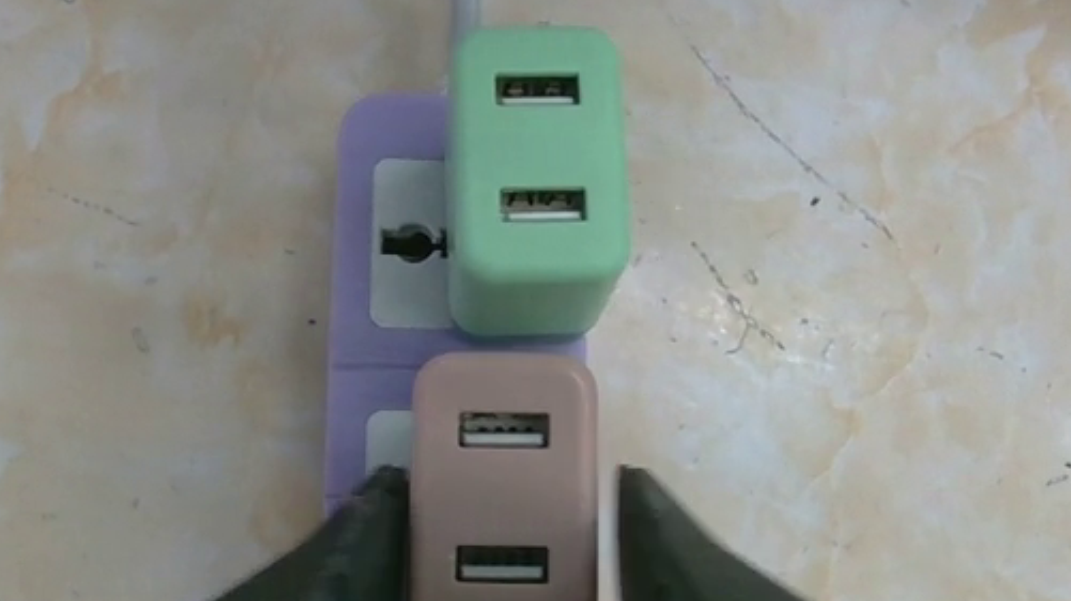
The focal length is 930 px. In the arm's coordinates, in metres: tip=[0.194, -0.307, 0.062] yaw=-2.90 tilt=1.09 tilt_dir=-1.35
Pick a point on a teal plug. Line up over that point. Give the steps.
Teal plug: pixel (537, 163)
Where the gripper would land: (511, 492)
Offset right in the image ≈ 0.002 m
Offset up in the image ≈ 0.045 m
Image right, in the arm's axes = (cos(yaw), sin(yaw)) = (cos(-2.90), sin(-2.90)) = (-0.971, -0.239)
Image up, in the arm's axes = (-sin(yaw), cos(yaw)) = (0.239, -0.971)
Move = offset right × image right + offset up × image up = 0.002 × (-0.971, -0.239) + 0.045 × (0.239, -0.971) = (0.009, -0.044) m
Target = tip + move = (0.194, -0.307) + (0.009, -0.044) = (0.203, -0.351) m
Length of the move = √(0.009² + (-0.044)²) = 0.045 m
Already lined up (within 0.02 m)? 0.045 ≥ 0.02, so no
